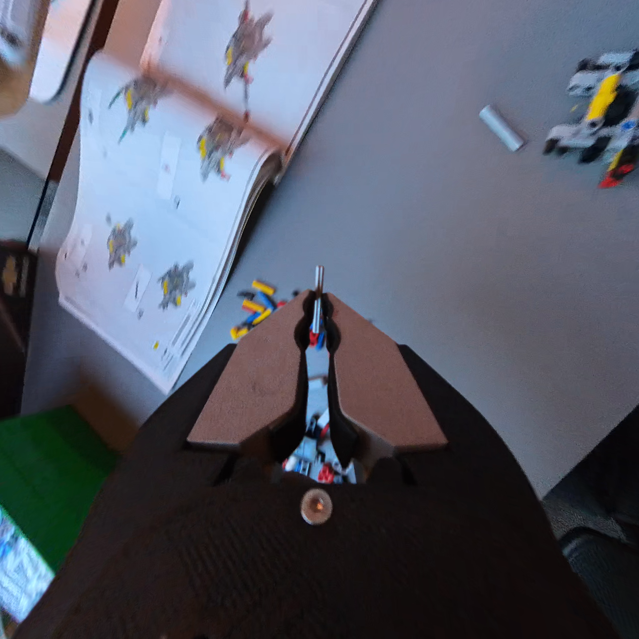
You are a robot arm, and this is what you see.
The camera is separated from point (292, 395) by 7.6 cm.
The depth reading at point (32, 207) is 33.0 cm.
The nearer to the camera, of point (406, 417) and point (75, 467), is point (406, 417).
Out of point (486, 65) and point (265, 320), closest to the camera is point (265, 320).
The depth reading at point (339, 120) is 22.8 cm.
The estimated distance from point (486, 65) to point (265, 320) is 25.4 cm.
